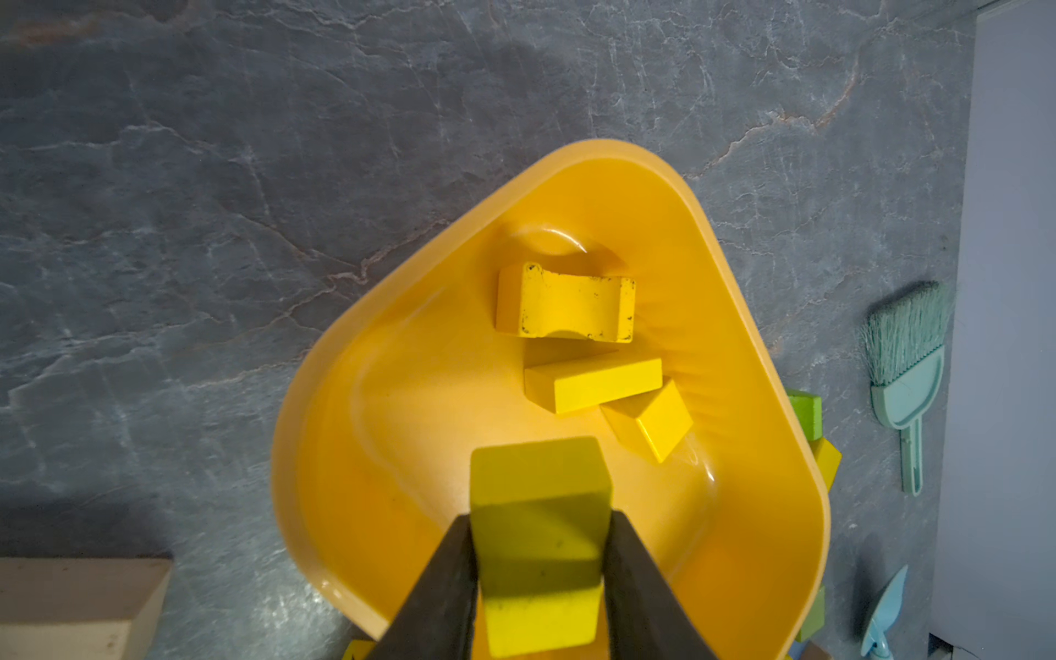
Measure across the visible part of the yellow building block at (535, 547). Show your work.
Physical span ≈ 2.8 cm
Edges: (476, 554), (606, 540)
Span in pixels = √((606 - 476)² + (554 - 540)²) = 131 px
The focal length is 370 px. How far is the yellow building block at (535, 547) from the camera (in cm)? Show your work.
Depth = focal length · physical span / span in pixels = 370 · 2.8 / 131 = 7.9 cm
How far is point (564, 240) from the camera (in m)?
0.182
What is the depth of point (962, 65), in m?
0.369
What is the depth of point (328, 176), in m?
0.145
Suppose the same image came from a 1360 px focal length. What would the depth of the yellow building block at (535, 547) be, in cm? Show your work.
Depth = focal length · physical span / span in pixels = 1360 · 2.8 / 131 = 29.1 cm
